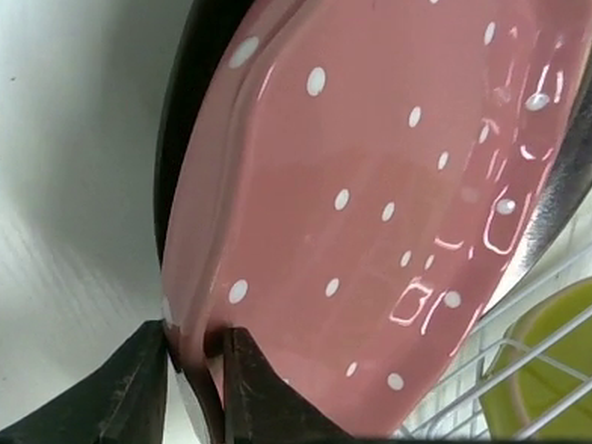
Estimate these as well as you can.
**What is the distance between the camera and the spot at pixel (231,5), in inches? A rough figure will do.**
5

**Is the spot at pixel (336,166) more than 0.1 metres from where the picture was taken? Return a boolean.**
true

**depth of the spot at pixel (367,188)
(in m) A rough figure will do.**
0.19

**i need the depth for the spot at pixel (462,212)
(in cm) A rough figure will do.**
23

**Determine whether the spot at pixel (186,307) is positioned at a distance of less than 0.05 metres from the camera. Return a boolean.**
false

